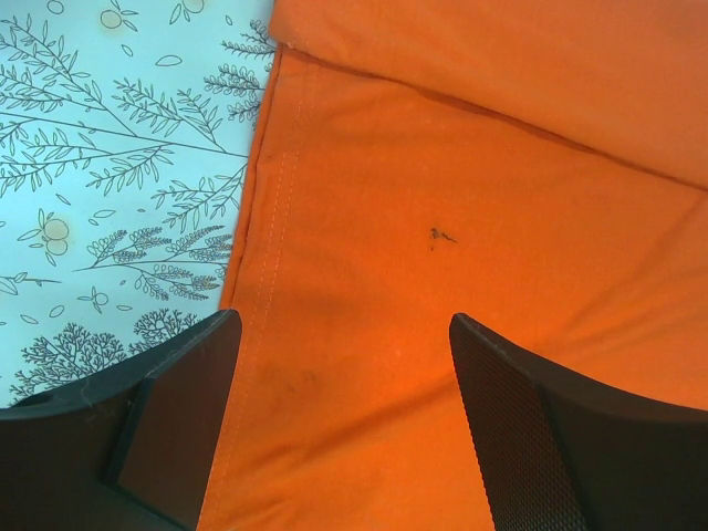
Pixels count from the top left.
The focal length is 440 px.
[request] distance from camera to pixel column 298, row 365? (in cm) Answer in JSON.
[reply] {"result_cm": 21.9}
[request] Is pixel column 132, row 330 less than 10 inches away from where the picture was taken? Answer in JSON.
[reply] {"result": true}
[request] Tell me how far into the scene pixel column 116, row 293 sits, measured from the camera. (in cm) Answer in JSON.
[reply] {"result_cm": 20.2}
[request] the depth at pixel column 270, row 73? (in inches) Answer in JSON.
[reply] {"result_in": 8.1}
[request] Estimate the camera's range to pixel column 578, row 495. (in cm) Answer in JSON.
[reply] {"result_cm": 6.7}
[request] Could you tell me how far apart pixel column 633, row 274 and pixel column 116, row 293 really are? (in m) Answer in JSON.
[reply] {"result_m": 0.278}
